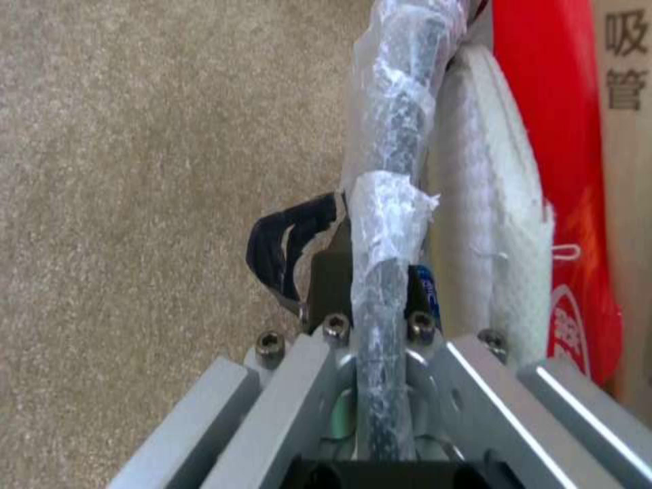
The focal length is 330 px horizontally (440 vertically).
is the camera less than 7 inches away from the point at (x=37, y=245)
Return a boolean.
False
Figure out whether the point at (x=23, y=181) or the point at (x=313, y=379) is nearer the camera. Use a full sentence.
From the camera's viewpoint, the closer of the point at (x=313, y=379) and the point at (x=23, y=181) is the point at (x=313, y=379).
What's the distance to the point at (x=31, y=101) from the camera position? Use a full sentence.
The photo places the point at (x=31, y=101) at a depth of 11.7 inches.
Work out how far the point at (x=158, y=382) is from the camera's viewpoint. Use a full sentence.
Measured from the camera, the point at (x=158, y=382) is 10.9 inches away.
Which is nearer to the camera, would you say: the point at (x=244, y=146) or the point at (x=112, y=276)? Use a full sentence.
Of the point at (x=244, y=146) and the point at (x=112, y=276), the one in front from the camera's view is the point at (x=112, y=276).
